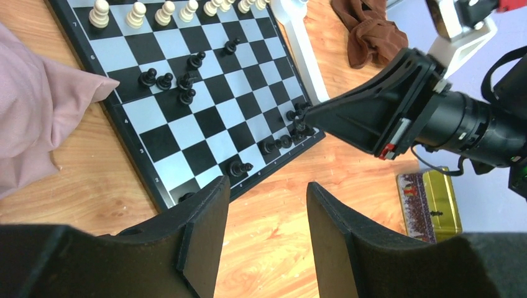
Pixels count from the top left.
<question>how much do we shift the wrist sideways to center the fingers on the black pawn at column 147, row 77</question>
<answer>left: 12.1 cm</answer>
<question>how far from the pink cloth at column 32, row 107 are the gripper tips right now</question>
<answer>~13.9 cm</answer>
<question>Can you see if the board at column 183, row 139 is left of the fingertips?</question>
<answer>yes</answer>
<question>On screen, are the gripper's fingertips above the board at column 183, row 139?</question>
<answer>no</answer>
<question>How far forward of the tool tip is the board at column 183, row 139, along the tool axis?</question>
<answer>~11.1 cm</answer>
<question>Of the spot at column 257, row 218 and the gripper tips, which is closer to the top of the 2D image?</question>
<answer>the gripper tips</answer>
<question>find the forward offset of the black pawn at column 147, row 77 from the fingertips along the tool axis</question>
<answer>~14.1 cm</answer>
